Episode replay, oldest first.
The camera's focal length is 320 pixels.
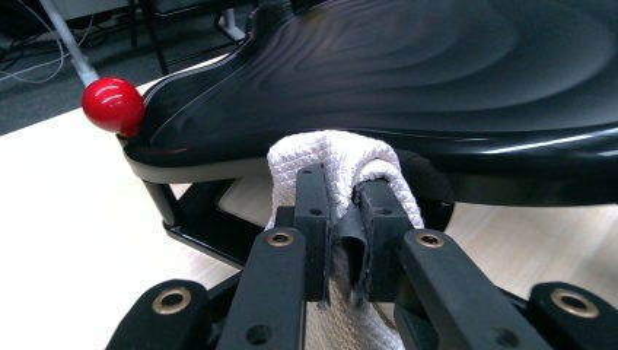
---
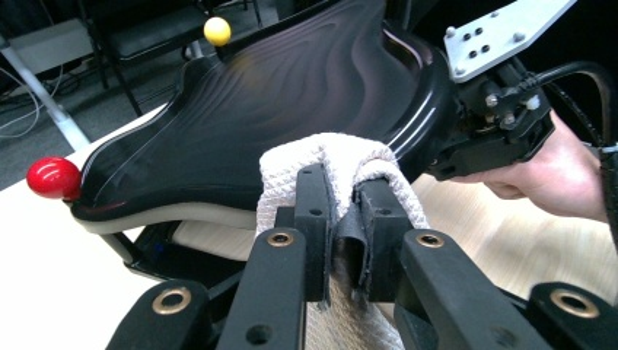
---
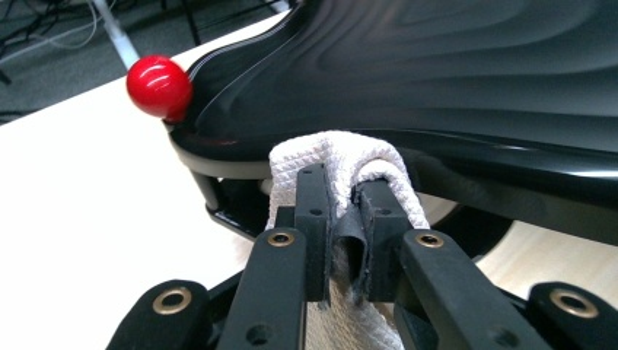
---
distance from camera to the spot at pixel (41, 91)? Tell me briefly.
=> Estimated at 126 centimetres.
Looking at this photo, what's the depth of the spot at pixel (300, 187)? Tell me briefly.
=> 9 centimetres from the camera.
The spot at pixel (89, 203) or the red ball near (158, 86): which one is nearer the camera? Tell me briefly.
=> The red ball near (158, 86) is closer to the camera.
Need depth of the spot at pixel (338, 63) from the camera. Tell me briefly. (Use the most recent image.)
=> Depth: 20 centimetres.
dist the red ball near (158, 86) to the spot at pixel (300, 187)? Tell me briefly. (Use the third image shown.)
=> Close to 10 centimetres.
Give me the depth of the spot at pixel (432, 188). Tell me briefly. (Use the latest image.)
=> Close to 13 centimetres.
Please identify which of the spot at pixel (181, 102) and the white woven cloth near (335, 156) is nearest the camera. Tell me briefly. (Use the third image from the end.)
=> The white woven cloth near (335, 156) is the nearer one.
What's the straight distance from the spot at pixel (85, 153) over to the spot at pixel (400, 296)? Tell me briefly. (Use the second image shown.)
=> Estimated: 50 centimetres.
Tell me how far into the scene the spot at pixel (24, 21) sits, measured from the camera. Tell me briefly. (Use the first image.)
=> Close to 148 centimetres.
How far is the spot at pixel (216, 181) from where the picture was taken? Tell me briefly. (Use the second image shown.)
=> Somewhere near 21 centimetres.
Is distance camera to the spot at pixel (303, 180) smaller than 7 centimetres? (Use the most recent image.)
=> No.
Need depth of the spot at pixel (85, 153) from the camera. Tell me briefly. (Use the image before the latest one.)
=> Close to 45 centimetres.
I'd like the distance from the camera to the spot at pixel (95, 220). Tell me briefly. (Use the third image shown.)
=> The depth is 27 centimetres.
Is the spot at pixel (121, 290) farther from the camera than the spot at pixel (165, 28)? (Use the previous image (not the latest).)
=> No.
